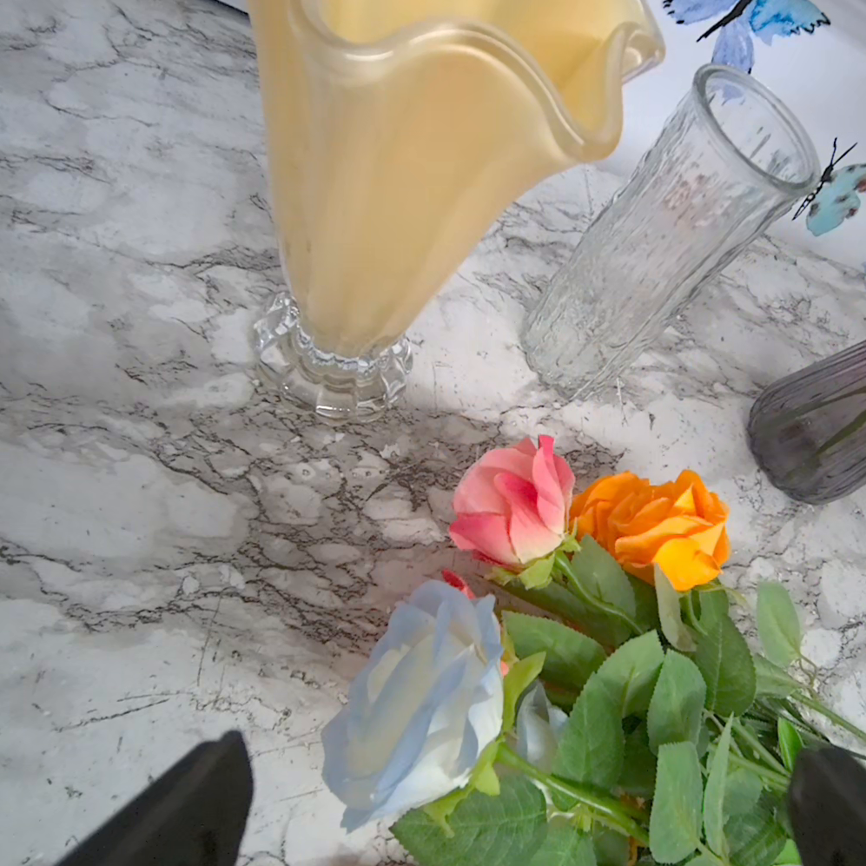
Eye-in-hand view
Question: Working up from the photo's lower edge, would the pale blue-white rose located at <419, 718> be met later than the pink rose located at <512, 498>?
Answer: No

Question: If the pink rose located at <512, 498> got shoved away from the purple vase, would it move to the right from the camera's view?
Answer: No

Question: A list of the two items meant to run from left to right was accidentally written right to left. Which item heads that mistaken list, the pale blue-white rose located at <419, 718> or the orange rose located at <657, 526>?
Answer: The orange rose

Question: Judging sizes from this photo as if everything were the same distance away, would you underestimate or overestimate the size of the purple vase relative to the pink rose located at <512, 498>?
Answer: Underestimate

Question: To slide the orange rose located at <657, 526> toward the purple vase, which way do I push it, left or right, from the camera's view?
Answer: Right

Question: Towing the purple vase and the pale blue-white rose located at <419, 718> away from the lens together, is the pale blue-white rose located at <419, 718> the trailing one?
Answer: Yes

